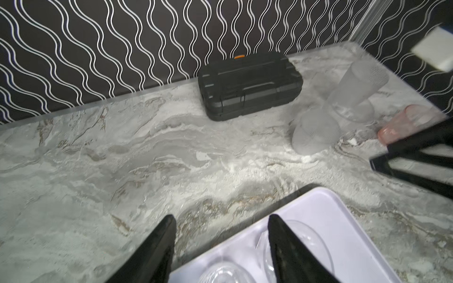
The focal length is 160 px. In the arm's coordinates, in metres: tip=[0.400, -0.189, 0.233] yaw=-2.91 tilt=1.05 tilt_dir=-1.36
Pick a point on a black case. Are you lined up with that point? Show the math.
Black case: at (246, 85)
Where the gripper would land, going straight down: (218, 237)
Gap right in the picture ≈ 0.058 m
Gap up in the picture ≈ 0.280 m
Picture right, in the arm's axes = (cos(yaw), sin(yaw)) = (cos(-2.91), sin(-2.91)) = (-0.973, -0.230)
Picture up, in the arm's axes = (-sin(yaw), cos(yaw)) = (0.230, -0.973)
Move = gap right × picture right + gap up × picture up = 0.058 × (-0.973, -0.230) + 0.280 × (0.230, -0.973) = (0.008, -0.286) m
Goal = tip + move = (0.400, -0.189) + (0.008, -0.286) = (0.408, -0.475) m
Length of the move = √(0.008² + (-0.286)²) = 0.286 m
Lined up (within 0.02 m)? 0.286 ≥ 0.02, so no
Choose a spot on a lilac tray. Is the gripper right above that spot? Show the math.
Lilac tray: at (318, 208)
Where the gripper would land, going straight down: (218, 237)
Gap right in the picture ≈ 0.187 m
Gap up in the picture ≈ 0.043 m
Picture right, in the arm's axes = (cos(yaw), sin(yaw)) = (cos(-2.91), sin(-2.91)) = (-0.973, -0.230)
Picture up, in the arm's axes = (-sin(yaw), cos(yaw)) = (0.230, -0.973)
Move = gap right × picture right + gap up × picture up = 0.187 × (-0.973, -0.230) + 0.043 × (0.230, -0.973) = (-0.172, -0.085) m
Goal = tip + move = (0.400, -0.189) + (-0.172, -0.085) = (0.228, -0.274) m
Length of the move = √((-0.172)² + (-0.085)²) = 0.192 m
Lined up (within 0.02 m)? 0.192 ≥ 0.02, so no
